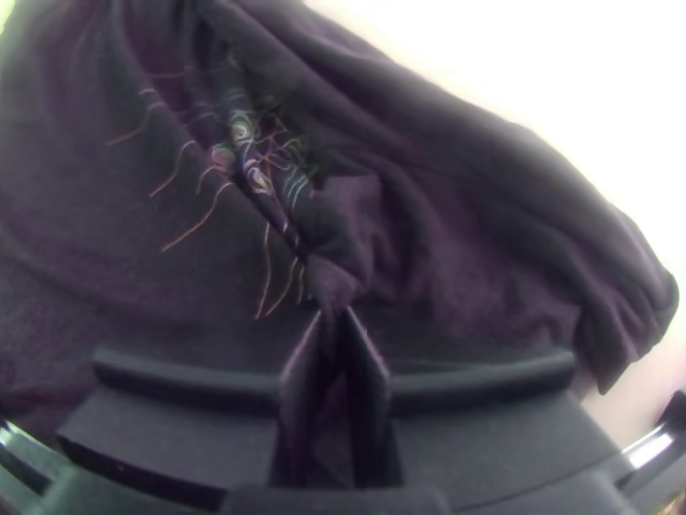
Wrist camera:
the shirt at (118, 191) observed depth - 12.6 cm
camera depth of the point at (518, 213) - 13.3 cm
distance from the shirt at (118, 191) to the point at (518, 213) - 18.6 cm
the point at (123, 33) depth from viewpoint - 14.4 cm
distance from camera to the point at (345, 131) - 14.2 cm
